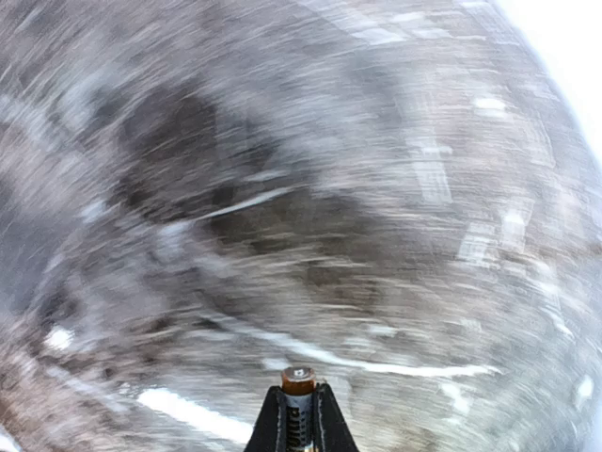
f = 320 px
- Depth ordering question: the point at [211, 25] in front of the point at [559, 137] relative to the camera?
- yes
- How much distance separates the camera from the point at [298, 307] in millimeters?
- 174 millimetres
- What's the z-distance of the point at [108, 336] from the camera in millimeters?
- 136 millimetres
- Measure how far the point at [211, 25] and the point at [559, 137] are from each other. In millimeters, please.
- 467 millimetres
